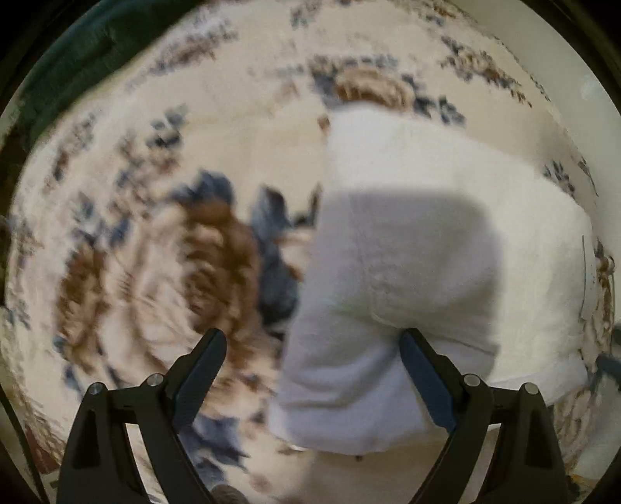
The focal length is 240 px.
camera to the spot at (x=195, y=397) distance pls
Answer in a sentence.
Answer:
It's 7.2 centimetres away.
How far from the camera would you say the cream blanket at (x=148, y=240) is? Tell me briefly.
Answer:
Looks like 17.1 centimetres.
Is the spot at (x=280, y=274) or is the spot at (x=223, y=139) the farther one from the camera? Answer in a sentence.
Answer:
The spot at (x=223, y=139) is deeper.
